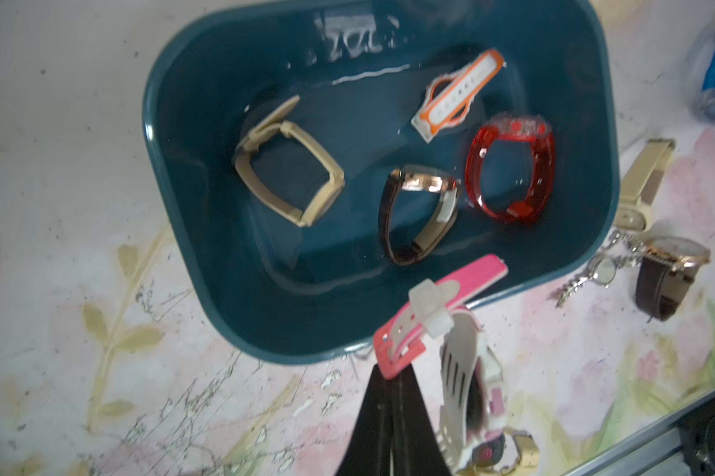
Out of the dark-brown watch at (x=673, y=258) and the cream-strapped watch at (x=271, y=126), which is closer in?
cream-strapped watch
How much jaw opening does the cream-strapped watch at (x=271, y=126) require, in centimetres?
6.3
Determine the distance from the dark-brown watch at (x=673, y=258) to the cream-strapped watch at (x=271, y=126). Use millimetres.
329
